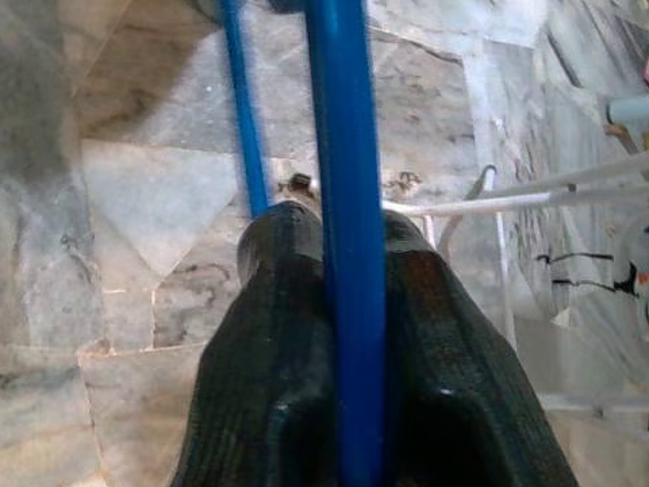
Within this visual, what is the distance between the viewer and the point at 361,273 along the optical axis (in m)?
0.063

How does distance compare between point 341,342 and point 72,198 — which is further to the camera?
point 72,198

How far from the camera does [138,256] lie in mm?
794

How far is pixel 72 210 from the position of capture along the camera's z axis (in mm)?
742

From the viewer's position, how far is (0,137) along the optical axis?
69.2 cm

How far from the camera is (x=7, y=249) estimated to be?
2.275ft

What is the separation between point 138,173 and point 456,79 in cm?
81.7

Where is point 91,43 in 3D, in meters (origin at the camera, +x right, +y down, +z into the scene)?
(-0.345, -0.295, 0.775)

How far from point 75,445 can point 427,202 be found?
32.11 inches

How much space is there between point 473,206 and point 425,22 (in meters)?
0.538

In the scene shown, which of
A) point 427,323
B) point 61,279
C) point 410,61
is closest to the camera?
point 427,323

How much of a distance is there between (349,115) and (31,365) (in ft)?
2.544

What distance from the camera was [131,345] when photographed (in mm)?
782

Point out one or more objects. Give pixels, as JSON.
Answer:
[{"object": "hanger bar", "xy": [333, 107]}]

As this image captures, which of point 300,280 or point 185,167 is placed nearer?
point 300,280

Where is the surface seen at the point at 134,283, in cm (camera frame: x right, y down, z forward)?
(-27.9, 5.8, 78.8)

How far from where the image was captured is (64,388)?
73.1cm

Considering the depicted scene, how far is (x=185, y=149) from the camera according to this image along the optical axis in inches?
33.49
